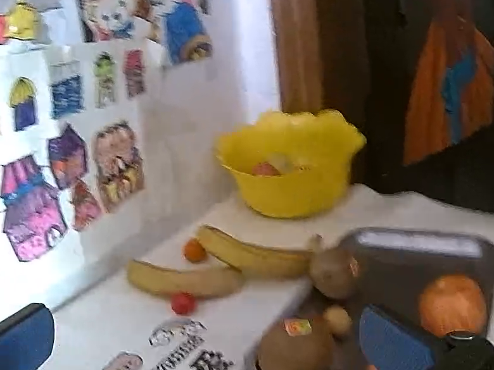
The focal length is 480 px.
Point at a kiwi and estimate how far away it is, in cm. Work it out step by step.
Location: (294, 350)
Edges: (257, 357), (333, 345)
Span in pixels = sqrt((333 - 257)**2 + (357 - 345)**2) = 77 px
Actual span ~ 6.4 cm
Depth = focal length * actual span / span in pixels = 480 * 6.4 / 77 = 39.9 cm
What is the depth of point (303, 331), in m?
0.372
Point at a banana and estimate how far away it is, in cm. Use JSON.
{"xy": [217, 281], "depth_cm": 51.0}
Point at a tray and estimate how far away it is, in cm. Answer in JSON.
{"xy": [399, 261], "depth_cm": 51.8}
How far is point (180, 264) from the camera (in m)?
0.594
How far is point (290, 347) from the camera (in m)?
0.367
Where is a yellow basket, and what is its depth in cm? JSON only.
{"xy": [322, 144], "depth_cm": 73.0}
